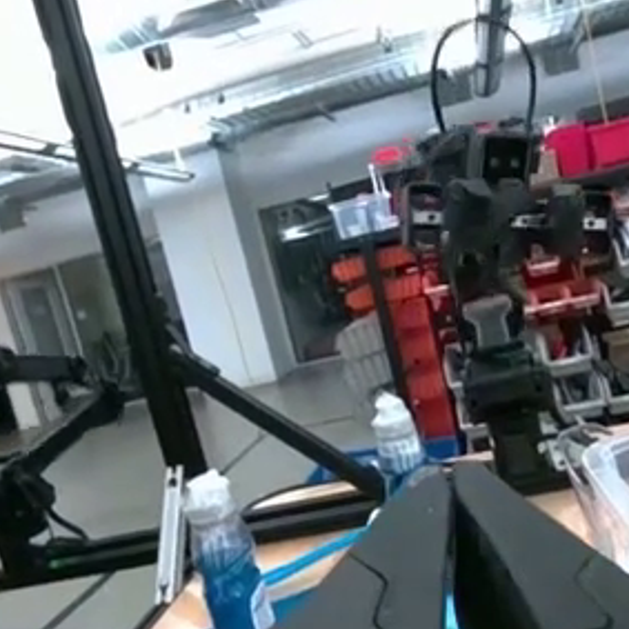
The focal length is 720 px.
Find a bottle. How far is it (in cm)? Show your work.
Pixel: (236, 594)
Edges: (197, 563), (255, 547)
Size in pixels = sqrt((255 - 197)^2 + (563 - 547)^2) = 60 px
Actual size ≈ 3.8 cm
Depth = focal length * actual size / size in pixels = 720 * 3.8 / 60 = 45.6 cm
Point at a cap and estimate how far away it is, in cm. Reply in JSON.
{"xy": [212, 507], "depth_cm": 46.2}
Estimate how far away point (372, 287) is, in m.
2.878
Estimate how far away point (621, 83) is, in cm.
461.2
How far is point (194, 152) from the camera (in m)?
5.458
